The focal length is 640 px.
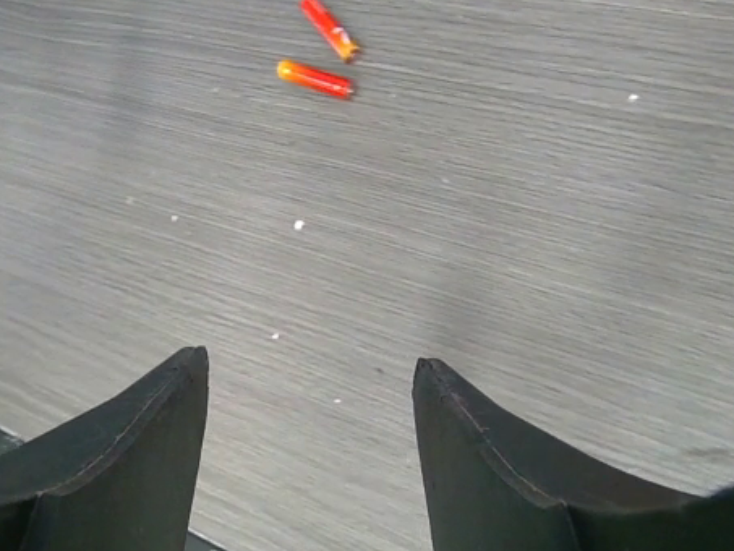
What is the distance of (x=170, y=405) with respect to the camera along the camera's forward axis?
0.367 feet

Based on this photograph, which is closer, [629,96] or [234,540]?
[629,96]

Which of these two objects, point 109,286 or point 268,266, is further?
point 109,286

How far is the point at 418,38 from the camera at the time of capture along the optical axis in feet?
1.076

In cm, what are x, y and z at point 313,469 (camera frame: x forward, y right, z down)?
(33.8, -2.9, 10.5)

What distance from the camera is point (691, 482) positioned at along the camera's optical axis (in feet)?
0.938

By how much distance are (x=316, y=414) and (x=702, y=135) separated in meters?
0.226

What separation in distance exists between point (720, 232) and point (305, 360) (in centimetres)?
20.5

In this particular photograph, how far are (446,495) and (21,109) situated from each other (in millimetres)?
410

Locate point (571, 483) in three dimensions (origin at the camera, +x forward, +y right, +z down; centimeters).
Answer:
(7.6, 2.4, 2.5)

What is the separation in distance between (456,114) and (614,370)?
143 mm

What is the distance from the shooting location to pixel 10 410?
0.404 m

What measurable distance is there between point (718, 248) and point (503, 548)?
251mm

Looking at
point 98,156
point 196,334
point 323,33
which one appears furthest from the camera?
point 98,156

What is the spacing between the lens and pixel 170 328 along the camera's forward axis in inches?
14.47

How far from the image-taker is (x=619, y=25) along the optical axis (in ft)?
0.985

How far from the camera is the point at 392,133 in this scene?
1.085 ft

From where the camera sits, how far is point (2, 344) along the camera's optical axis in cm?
40.7

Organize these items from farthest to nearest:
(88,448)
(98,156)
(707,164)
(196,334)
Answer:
1. (98,156)
2. (196,334)
3. (707,164)
4. (88,448)

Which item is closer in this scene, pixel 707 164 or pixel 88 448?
pixel 88 448

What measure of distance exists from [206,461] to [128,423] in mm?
281

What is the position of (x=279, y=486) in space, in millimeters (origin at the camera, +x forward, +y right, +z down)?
(344, -48, 117)

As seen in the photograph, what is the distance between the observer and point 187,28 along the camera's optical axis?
0.370 meters
